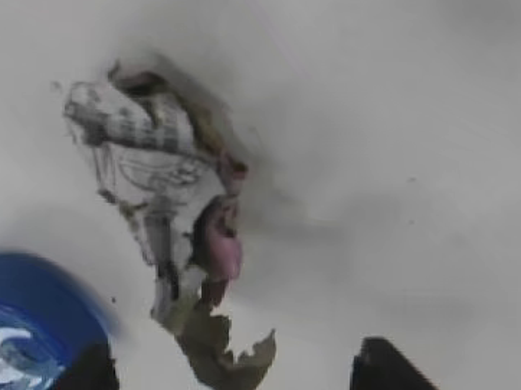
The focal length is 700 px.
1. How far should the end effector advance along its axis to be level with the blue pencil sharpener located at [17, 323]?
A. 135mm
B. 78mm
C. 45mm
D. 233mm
C. 45mm
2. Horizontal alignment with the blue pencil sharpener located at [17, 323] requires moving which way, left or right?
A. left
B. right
A. left
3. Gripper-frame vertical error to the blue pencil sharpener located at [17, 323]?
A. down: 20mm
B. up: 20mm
A. down: 20mm
